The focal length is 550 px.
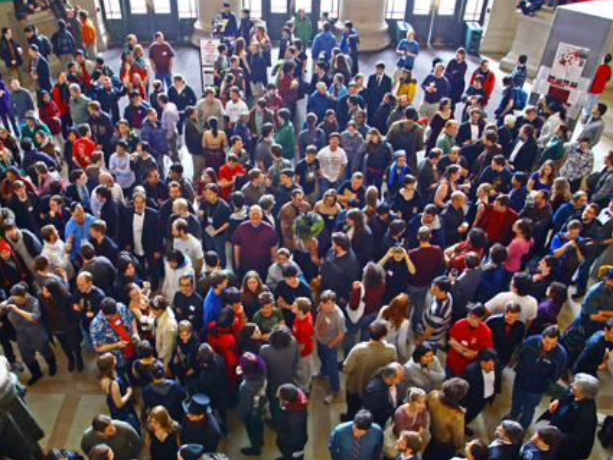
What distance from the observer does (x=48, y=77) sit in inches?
445

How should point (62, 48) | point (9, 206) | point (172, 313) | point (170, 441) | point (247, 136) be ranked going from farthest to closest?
point (62, 48)
point (247, 136)
point (9, 206)
point (172, 313)
point (170, 441)

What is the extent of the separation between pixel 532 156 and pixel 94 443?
288 inches

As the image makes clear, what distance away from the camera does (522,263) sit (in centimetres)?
734

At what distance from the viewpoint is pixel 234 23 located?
13762 millimetres

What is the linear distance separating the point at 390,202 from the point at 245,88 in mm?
4765

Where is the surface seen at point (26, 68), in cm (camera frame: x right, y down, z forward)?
(-753, -434, 1430)

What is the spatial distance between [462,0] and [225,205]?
44.3ft

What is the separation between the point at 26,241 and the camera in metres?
6.41

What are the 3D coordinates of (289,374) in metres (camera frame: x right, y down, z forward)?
(-0.17, 1.36, 5.19)

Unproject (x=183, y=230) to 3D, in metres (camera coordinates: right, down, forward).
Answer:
(-1.41, 0.00, 6.19)

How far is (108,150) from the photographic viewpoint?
9065mm

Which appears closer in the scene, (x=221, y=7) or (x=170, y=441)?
(x=170, y=441)

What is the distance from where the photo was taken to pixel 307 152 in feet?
25.6

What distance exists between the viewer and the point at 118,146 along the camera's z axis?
25.6ft

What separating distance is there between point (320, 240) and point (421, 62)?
11141 mm

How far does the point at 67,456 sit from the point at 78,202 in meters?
3.35

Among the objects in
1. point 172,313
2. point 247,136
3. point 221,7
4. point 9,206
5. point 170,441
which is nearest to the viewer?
point 170,441

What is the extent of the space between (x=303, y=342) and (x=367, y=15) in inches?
523

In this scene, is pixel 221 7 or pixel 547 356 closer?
pixel 547 356

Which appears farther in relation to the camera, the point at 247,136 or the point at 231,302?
the point at 247,136

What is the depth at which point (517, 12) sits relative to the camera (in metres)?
15.4

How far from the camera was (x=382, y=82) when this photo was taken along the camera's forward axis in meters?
10.3
